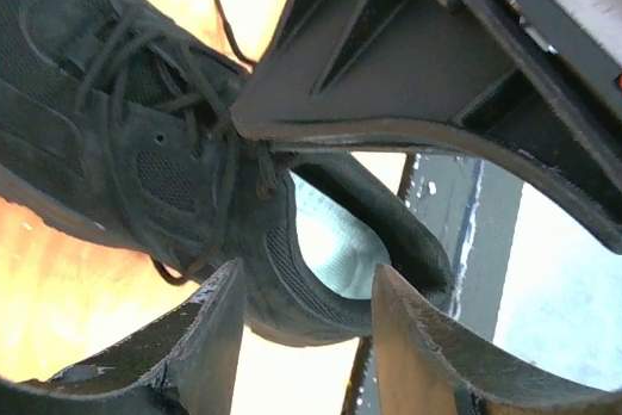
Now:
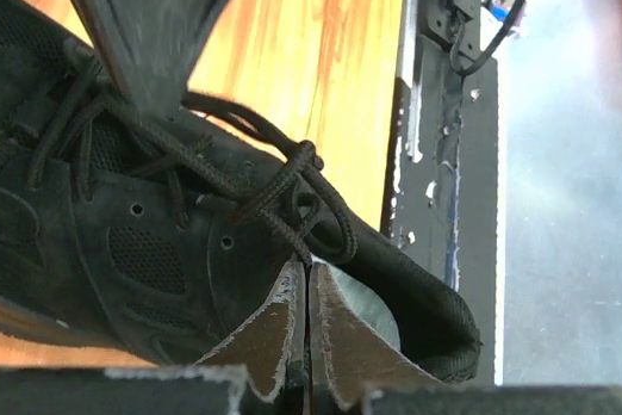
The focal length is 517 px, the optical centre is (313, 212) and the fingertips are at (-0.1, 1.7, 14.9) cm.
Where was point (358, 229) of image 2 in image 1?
[358, 175]
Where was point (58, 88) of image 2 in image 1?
[103, 30]
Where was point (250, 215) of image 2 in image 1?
[256, 153]
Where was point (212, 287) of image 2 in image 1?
[216, 209]
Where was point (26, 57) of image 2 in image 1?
[79, 2]
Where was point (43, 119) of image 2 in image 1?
[89, 55]
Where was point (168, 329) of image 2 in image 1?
[181, 240]
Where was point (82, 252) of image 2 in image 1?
[115, 169]
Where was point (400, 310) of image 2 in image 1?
[392, 251]
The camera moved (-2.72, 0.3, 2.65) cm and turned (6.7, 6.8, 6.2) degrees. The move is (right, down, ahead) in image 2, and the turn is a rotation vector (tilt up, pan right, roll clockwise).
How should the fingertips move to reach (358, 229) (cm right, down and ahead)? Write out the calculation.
Match in image 1: (358, 175)
Lens distortion: small
Without the rotation = (358, 175) rotated by (-6.7, -6.8, -6.2) degrees = (296, 234)
Parallax in x = 296 − 358 = -62 px
Pixels from centre = 296 − 313 = -17 px
Depth = (focal length × move right − pixels from centre × move ahead) / parallax = (517 × (-2.72) − (-17) × 2.65) / (-62) = (-1406.24 − (-45.05)) / (-62) = -1361.19 / (-62) = 22.0 cm
Right of the camera = (x − centre x) × depth / focal length = (358 − 313) × 22.0 / 517 = 1.9 cm
Down from the camera = (y − centre y) × depth / focal length = (229 − 212) × 22.0 / 517 = 0.7 cm
Offset = (right, down, depth) − fingertips = (1.9, 0.7, 22.0) − (-0.1, 1.7, 14.9) = (2.0, -1.0, 7.1) cm
Would closing now pinch that exact spot? no
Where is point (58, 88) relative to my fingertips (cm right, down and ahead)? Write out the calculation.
Match in image 1: (103, 30)
Lens distortion: small
Without the rotation = (103, 30) rotated by (-6.7, -6.8, -6.2) degrees = (20, 114)
Parallax in x = 20 − 58 = -38 px
Pixels from centre = 20 − 313 = -293 px
Depth = (focal length × move right − pixels from centre × move ahead) / parallax = (517 × (-2.72) − (-293) × 2.65) / (-38) = (-1406.24 − (-776.45)) / (-38) = -629.79 / (-38) = 16.6 cm
Right of the camera = (x − centre x) × depth / focal length = (58 − 313) × 16.6 / 517 = -8.2 cm
Down from the camera = (y − centre y) × depth / focal length = (88 − 212) × 16.6 / 517 = -4.0 cm
Offset = (right, down, depth) − fingertips = (-8.2, -4.0, 16.6) − (-0.1, 1.7, 14.9) = (-8.1, -5.7, 1.7) cm
Would closing now pinch that exact spot? no
